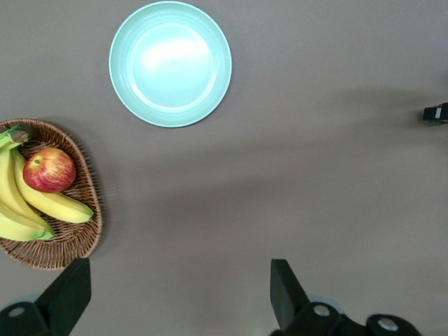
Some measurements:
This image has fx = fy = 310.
> Which way should I jog the tool to line it up with the plate near 169,54, left or right?
left
> Along the tool's pointing axis, how far past the tip is the plate near 169,54 in cm?
35.8
